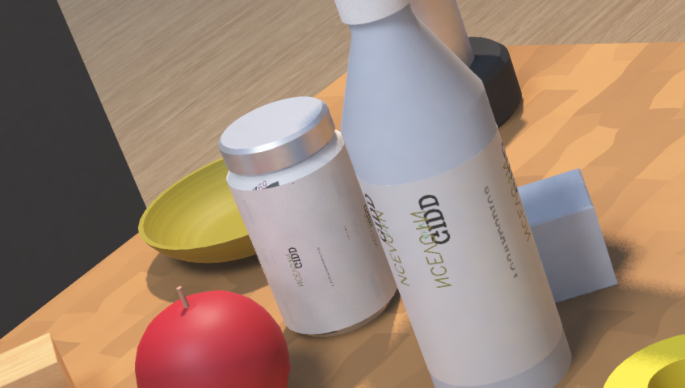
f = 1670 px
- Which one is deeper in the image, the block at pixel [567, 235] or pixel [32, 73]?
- My answer is pixel [32, 73].
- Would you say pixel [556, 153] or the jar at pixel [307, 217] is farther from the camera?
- My answer is pixel [556, 153].
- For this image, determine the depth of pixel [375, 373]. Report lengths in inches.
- About 30.7 in.
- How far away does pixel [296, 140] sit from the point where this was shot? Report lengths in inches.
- It's roughly 30.6 in from the lens.
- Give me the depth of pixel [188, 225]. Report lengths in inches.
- Roughly 38.6 in from the viewpoint.
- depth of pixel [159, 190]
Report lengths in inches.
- I'd say 133.1 in.
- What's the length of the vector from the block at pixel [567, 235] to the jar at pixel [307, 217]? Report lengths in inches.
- It comes to 4.8 in.
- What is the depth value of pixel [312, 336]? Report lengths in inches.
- Looks like 32.7 in.
